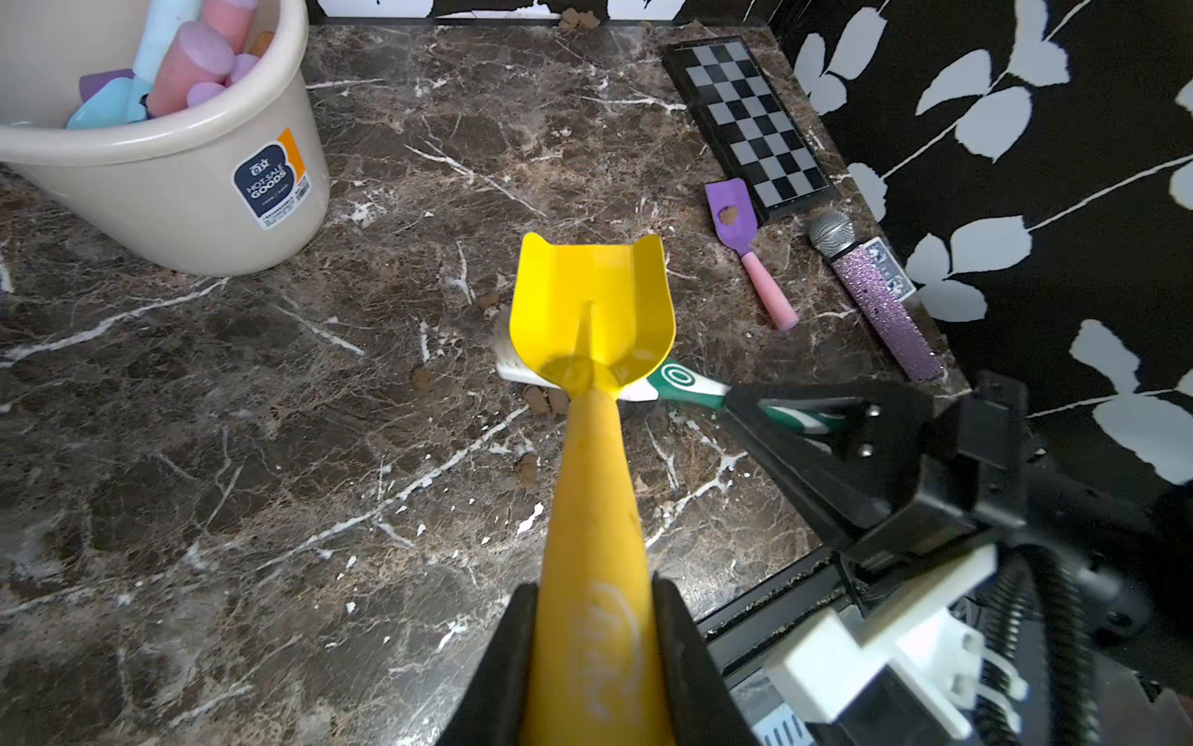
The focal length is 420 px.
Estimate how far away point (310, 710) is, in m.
0.063
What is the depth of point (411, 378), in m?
0.386
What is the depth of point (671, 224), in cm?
53.3
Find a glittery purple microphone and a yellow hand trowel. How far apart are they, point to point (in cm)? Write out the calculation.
Glittery purple microphone: at (830, 234), depth ≈ 55.3 cm
Yellow hand trowel: at (594, 314), depth ≈ 17.4 cm
Difference in the image plane ≈ 34.9 cm
Depth difference = 55.3 - 17.4 = 37.9 cm
Distance = √(difference in the image plane² + depth difference²) = √(34.9² + 37.9²) = 51.5 cm
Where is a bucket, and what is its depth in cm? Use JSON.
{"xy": [205, 184], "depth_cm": 26.3}
